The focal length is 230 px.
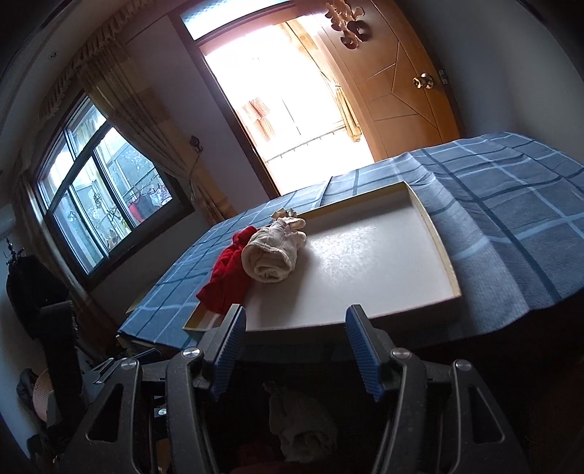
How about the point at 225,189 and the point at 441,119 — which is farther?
the point at 225,189

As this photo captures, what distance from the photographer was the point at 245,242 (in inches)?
12.93

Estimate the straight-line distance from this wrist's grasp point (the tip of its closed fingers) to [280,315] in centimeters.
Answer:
10.8

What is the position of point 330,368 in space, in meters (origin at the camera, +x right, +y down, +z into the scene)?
(0.027, 0.089, 0.152)

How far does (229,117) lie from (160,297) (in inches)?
43.16

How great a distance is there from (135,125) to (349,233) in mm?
1428

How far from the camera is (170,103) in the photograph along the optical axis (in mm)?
1005

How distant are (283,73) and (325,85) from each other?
0.484 m

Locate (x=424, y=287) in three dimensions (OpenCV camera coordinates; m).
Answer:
(0.110, 0.032, 0.167)

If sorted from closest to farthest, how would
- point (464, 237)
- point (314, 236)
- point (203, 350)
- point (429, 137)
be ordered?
point (203, 350)
point (464, 237)
point (314, 236)
point (429, 137)

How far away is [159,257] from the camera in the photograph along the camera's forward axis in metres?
1.466

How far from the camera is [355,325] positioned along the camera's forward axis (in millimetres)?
99

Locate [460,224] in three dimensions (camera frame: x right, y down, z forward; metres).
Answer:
(0.182, -0.028, 0.198)

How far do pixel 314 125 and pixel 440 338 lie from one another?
2.517 meters

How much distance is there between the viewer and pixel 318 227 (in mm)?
353

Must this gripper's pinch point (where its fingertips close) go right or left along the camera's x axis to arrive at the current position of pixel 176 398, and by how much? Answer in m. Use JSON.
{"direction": "left", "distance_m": 0.038}

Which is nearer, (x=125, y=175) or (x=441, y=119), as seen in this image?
(x=441, y=119)

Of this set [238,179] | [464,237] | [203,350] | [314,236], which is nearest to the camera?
[203,350]

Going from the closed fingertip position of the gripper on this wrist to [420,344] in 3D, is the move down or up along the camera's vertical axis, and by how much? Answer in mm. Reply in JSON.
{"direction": "down", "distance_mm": 26}

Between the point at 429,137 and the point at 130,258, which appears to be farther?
the point at 130,258

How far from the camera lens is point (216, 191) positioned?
126.0cm

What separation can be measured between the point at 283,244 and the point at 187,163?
1170mm

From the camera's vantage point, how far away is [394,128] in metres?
0.877

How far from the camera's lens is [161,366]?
0.232 feet

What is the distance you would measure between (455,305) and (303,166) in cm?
239.1

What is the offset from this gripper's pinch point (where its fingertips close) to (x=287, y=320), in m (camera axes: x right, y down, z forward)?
(-0.008, 0.034, 0.090)

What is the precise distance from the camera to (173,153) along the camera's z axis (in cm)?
108.8
